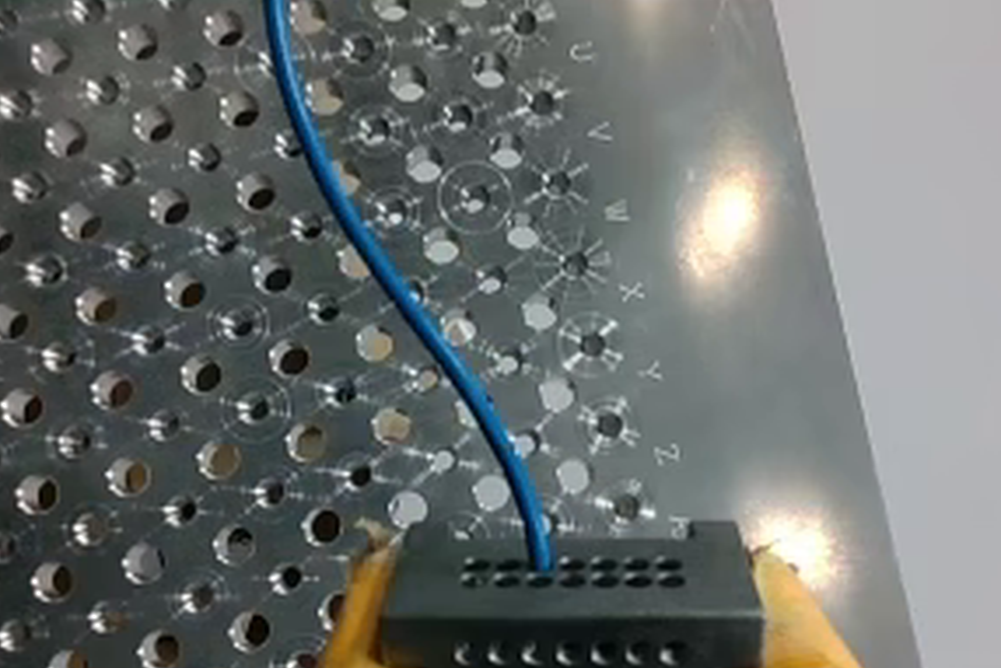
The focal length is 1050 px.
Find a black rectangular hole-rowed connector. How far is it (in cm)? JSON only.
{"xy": [635, 624], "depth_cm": 10.7}
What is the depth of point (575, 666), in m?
0.108
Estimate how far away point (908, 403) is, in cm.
26.8
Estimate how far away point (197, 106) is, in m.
0.248
